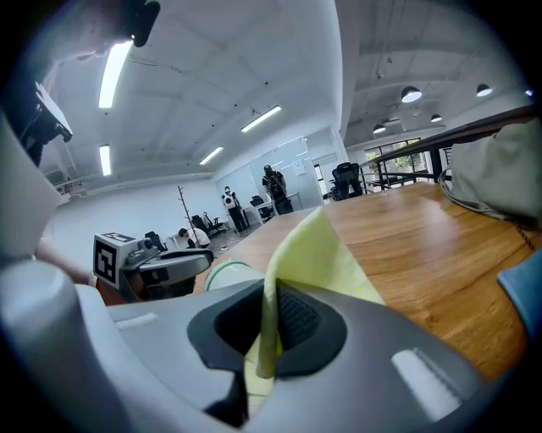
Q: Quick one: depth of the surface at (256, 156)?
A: 4421 mm
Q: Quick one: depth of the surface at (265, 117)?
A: 2722 mm
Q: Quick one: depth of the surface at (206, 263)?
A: 170 mm
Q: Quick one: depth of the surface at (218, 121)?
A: 3289 mm
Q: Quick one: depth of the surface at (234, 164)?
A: 4940 mm
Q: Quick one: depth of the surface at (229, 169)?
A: 5134 mm
